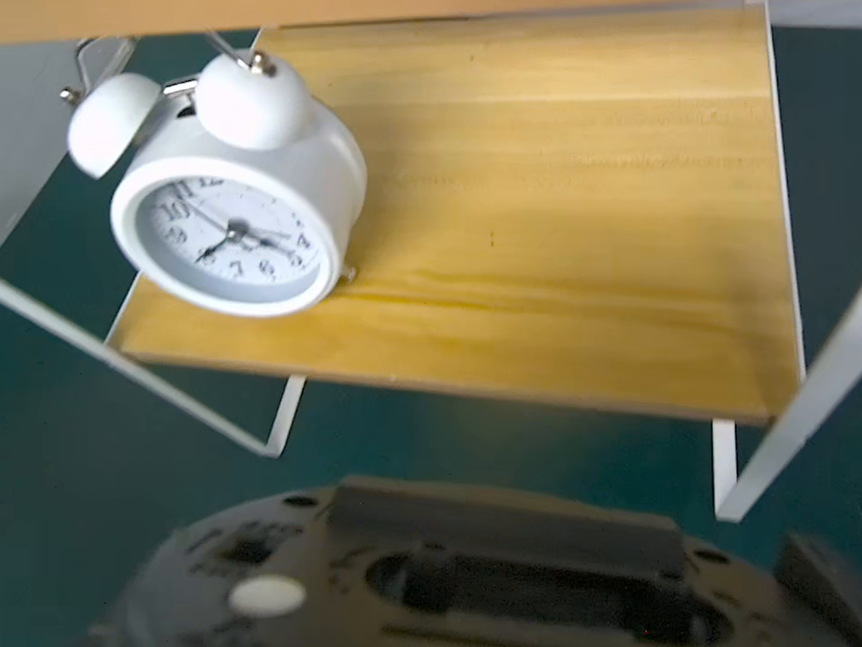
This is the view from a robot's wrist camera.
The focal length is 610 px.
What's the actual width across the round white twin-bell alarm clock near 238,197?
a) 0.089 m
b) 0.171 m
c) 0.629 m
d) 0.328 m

a) 0.089 m

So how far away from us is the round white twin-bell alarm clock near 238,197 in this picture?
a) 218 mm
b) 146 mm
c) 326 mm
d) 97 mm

a) 218 mm

